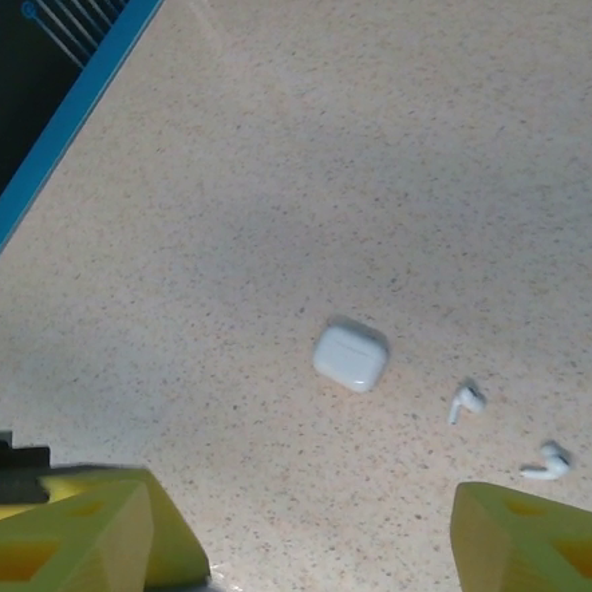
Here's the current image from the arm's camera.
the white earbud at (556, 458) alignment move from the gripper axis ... 7.1 inches to the right, 6.9 inches down
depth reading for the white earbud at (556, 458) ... 14.1 inches
